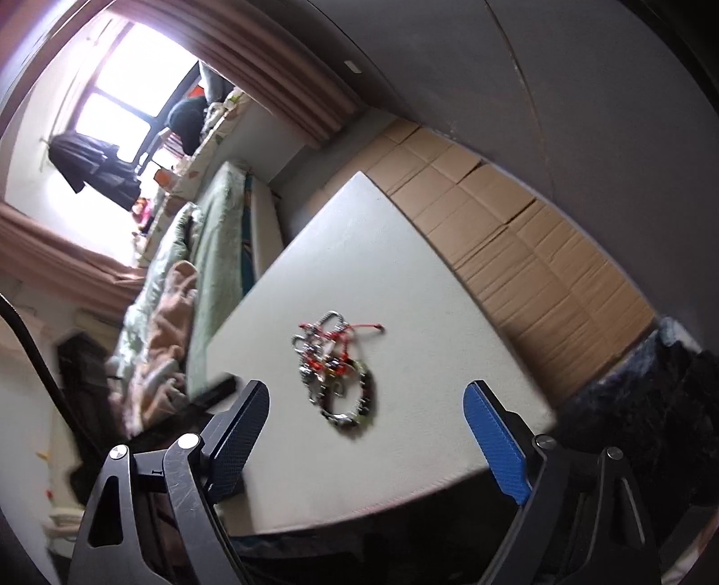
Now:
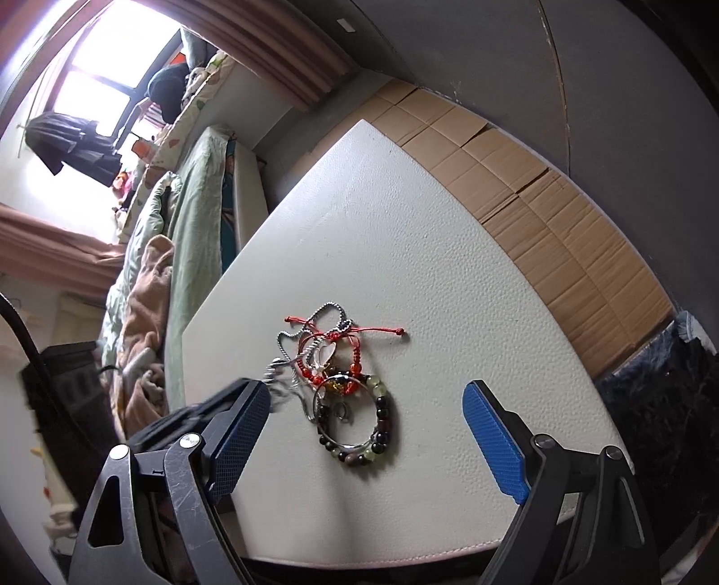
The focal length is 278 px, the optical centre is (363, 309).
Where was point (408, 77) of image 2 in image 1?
[411, 116]
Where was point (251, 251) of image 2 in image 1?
[269, 277]
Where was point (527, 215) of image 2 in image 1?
[515, 243]
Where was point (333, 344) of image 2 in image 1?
[332, 341]
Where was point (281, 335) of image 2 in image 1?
[295, 338]
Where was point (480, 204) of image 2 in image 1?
[473, 236]
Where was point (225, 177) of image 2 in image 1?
[243, 211]
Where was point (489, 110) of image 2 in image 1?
[481, 147]
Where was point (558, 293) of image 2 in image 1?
[544, 312]
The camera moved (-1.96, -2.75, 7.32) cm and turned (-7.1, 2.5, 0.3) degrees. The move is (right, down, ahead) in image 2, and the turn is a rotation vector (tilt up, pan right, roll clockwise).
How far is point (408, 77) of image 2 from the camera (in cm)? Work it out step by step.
In image 1: (411, 116)
Lens distortion: too large to triangulate
Depth by eye ≈ 84.1 cm
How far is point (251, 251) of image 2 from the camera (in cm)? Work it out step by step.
In image 1: (269, 277)
Lens distortion: too large to triangulate
Depth by eye ≈ 31.1 cm
